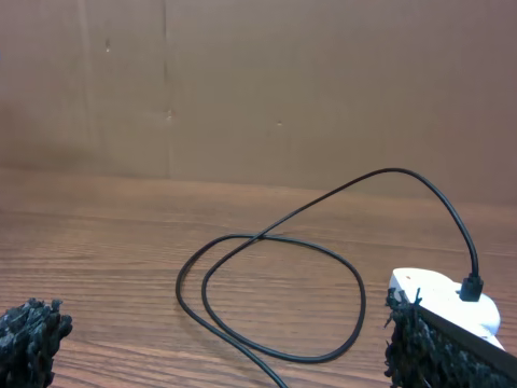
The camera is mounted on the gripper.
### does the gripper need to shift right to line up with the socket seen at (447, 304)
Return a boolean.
True

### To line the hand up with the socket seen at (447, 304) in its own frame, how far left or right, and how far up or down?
Right: 179 millimeters, down: 131 millimeters

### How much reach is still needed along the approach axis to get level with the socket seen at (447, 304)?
151 millimeters

